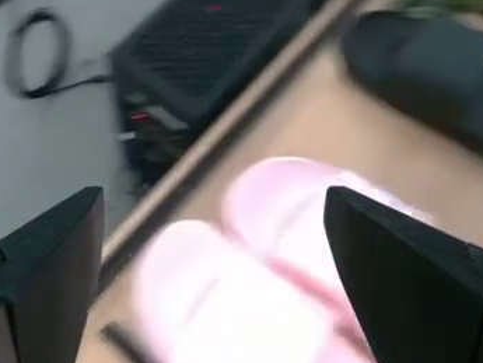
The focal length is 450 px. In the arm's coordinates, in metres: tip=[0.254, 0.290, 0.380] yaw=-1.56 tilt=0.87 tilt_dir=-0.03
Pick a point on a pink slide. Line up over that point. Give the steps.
Pink slide: pixel (230, 323)
Going straight down, the gripper lands at: (183, 321)
Error right in the image ~ 0.028 m
Error up in the image ~ -0.001 m
Image right, in the arm's axes = (cos(yaw), sin(yaw)) = (cos(-1.56), sin(-1.56)) = (0.011, -1.000)
Image up, in the arm's axes = (-sin(yaw), cos(yaw)) = (1.000, 0.011)
Move = error right * image right + error up * image up = 0.028 * (0.011, -1.000) + (-0.001) * (1.000, 0.011) = (-0.001, -0.028) m
Target = tip + move = (0.254, 0.290) + (-0.001, -0.028) = (0.253, 0.262) m
Length of the move = sqrt((-0.001)**2 + (-0.028)**2) = 0.028 m
Lined up before the move (within 0.02 m)? 0.028 >= 0.02, so no
